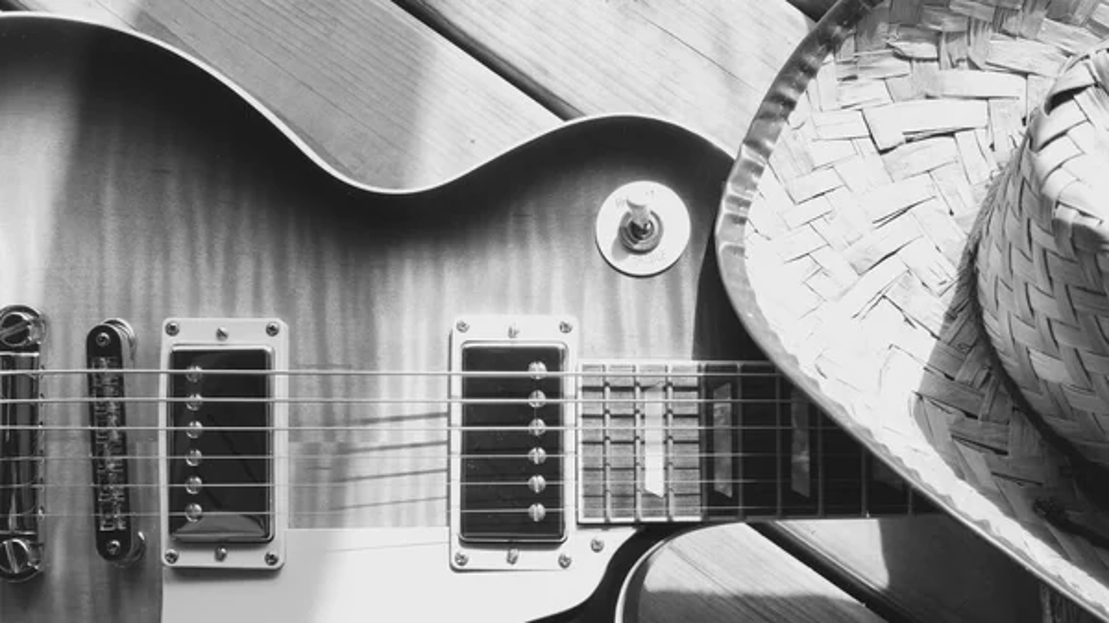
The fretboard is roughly 2.2 inches across.
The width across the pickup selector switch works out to 1.4 inches.
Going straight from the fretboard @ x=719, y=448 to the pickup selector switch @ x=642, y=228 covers 3.3 inches.
